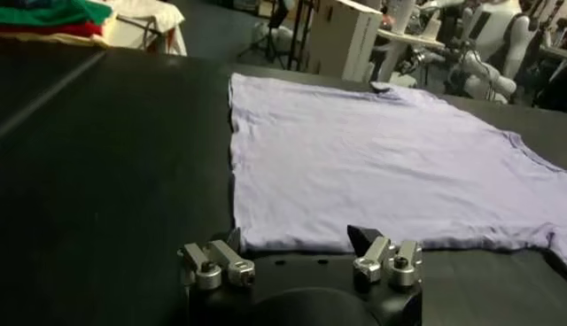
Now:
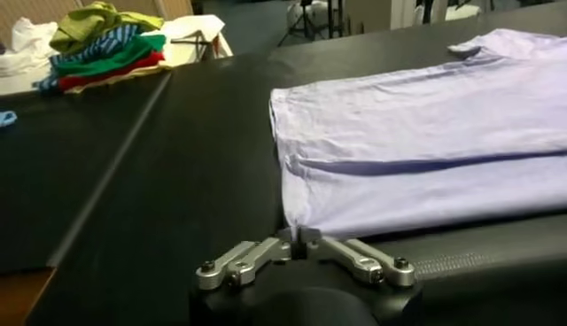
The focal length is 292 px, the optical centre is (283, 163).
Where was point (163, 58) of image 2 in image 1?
[100, 33]
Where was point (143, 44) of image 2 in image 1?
[78, 9]
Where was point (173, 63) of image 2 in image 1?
[111, 42]
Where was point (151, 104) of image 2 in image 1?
[67, 80]
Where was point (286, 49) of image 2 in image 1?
[240, 66]
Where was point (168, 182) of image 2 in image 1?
[55, 182]
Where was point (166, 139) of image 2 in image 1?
[71, 127]
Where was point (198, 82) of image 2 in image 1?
[134, 72]
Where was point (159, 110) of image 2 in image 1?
[74, 90]
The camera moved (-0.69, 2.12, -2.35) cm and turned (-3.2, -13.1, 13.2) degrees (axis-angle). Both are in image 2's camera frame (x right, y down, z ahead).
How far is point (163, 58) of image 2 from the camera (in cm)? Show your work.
Same point in image 1: (100, 33)
Lens distortion: small
With the camera's turn undone = (100, 33) rotated by (3.2, 13.1, -13.2) degrees = (156, 64)
Shift in x = 156 - 163 = -7 px, too small to triangulate
Depth by eye ≈ 65.6 cm
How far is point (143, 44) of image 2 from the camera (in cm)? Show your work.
Same point in image 1: (78, 9)
Lens distortion: small
With the camera's turn undone = (78, 9) rotated by (3.2, 13.1, -13.2) degrees = (134, 48)
Shift in x = 134 - 143 = -9 px, too small to triangulate
Depth by eye ≈ 63.1 cm
